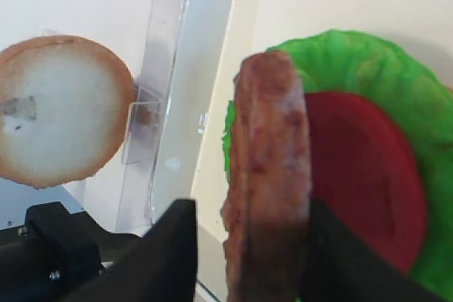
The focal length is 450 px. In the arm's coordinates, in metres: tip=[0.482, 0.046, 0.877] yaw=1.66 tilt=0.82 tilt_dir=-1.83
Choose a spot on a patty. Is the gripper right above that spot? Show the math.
Patty: at (267, 198)
Going straight down, the gripper lands at: (350, 194)
Error right in the image ~ 0.010 m, ignoring height (the point only appears left of the landing spot because of the viewpoint)
Error up in the image ~ 0.011 m
Image right, in the arm's axes = (cos(yaw), sin(yaw)) = (cos(1.66), sin(1.66)) = (-0.089, 0.996)
Image up, in the arm's axes = (-sin(yaw), cos(yaw)) = (-0.996, -0.089)
Move = error right * image right + error up * image up = 0.010 * (-0.089, 0.996) + 0.011 * (-0.996, -0.089) = (-0.012, 0.009) m
Target = tip + move = (0.482, 0.046) + (-0.012, 0.009) = (0.470, 0.055) m
Distance to move = sqrt((-0.012)**2 + 0.009**2) = 0.015 m
Lined up (within 0.02 m)? 0.015 < 0.02, so yes
